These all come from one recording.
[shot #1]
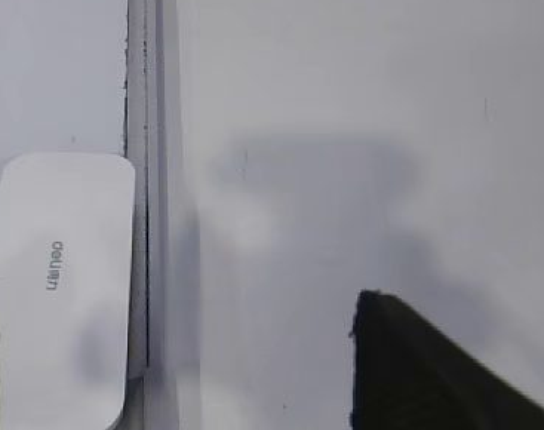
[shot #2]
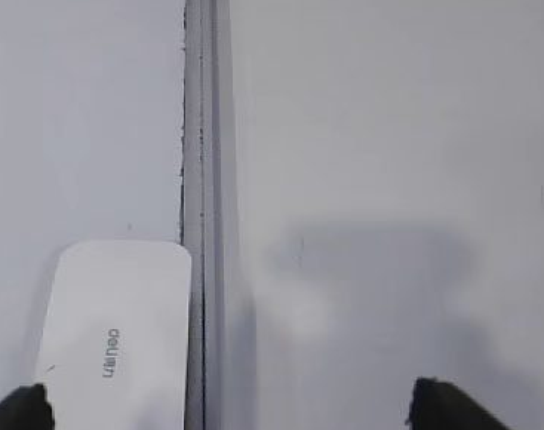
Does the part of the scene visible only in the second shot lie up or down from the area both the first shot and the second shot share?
Up
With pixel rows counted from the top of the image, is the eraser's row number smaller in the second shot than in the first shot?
No
